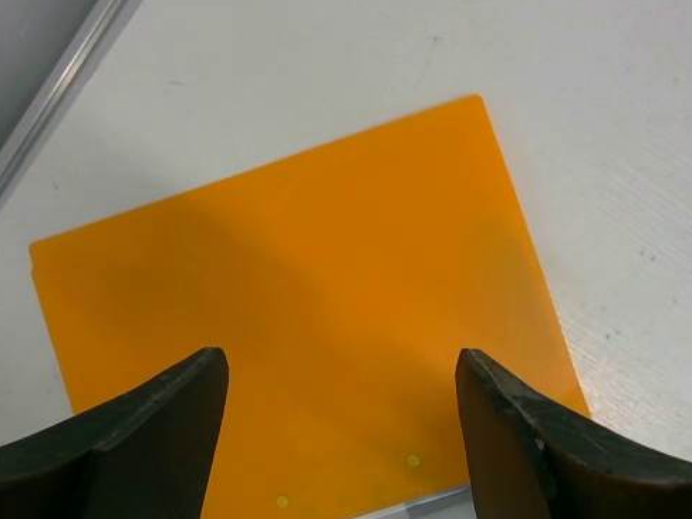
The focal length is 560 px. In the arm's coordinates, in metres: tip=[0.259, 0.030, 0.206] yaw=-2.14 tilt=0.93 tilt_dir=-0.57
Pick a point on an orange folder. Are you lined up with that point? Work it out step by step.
Orange folder: pixel (346, 263)
Where the gripper would land if lowered vertically: (355, 338)
Gap right in the image: about -0.006 m
Gap up in the image: about 0.048 m
Image right, in the arm's axes = (cos(yaw), sin(yaw)) = (cos(-2.14), sin(-2.14)) = (-0.539, -0.842)
Image up, in the arm's axes = (-sin(yaw), cos(yaw)) = (0.842, -0.539)
Move = gap right * image right + gap up * image up = -0.006 * (-0.539, -0.842) + 0.048 * (0.842, -0.539) = (0.044, -0.021) m
New position = tip + move = (0.259, 0.030) + (0.044, -0.021) = (0.303, 0.009) m
Distance to move = sqrt(0.044^2 + (-0.021)^2) = 0.049 m
Lined up (within 0.02 m)? 0.049 >= 0.02, so no
